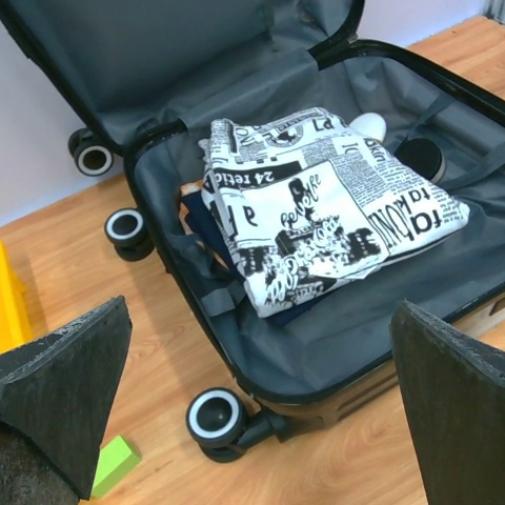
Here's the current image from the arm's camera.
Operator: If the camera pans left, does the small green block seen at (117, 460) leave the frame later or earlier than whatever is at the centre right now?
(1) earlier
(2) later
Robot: (2)
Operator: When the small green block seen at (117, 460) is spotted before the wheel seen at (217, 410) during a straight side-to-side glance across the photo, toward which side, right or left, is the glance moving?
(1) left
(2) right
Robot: (2)
